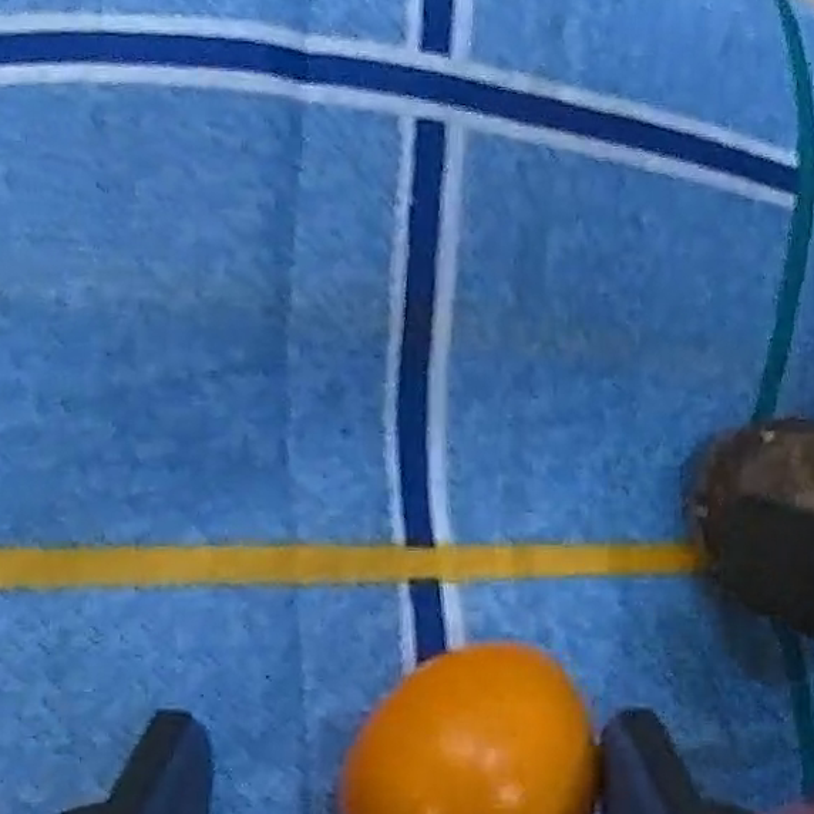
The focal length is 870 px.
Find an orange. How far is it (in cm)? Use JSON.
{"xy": [468, 781], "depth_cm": 10.9}
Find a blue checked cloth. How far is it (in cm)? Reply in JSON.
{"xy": [373, 178], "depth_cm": 13.1}
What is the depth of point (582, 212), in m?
0.143
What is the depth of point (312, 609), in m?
0.138
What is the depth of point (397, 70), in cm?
12.6
